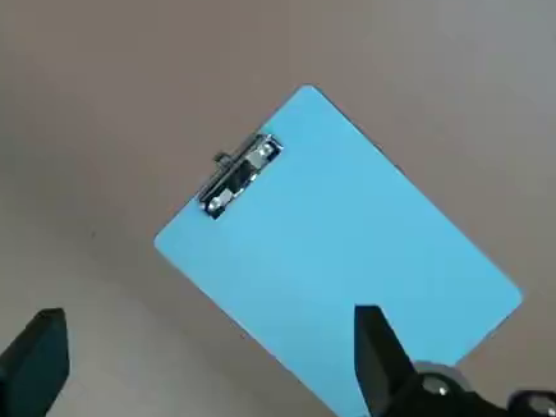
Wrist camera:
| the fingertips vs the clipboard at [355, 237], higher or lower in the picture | lower |
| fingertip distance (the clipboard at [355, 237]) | 35.9 centimeters |
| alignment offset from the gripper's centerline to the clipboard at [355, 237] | right: 12.0 centimeters; down: 8.4 centimeters |
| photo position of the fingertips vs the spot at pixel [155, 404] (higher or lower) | higher |
